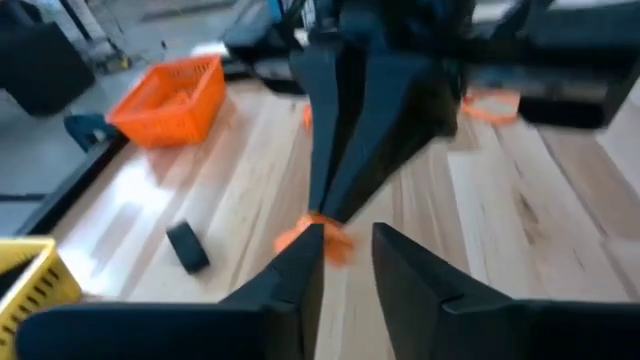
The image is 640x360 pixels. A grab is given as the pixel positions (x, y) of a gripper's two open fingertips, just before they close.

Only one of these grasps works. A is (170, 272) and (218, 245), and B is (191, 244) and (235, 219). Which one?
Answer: A

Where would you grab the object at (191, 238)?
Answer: [[169, 264], [213, 237]]

